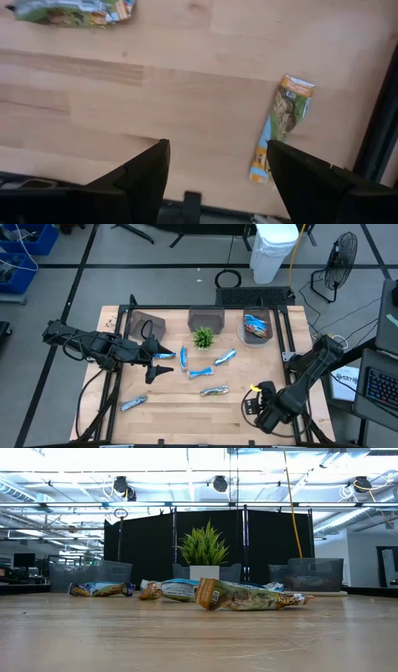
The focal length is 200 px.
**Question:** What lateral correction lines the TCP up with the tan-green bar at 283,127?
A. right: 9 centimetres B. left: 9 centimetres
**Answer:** A

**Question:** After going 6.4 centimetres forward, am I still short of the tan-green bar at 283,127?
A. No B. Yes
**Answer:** B

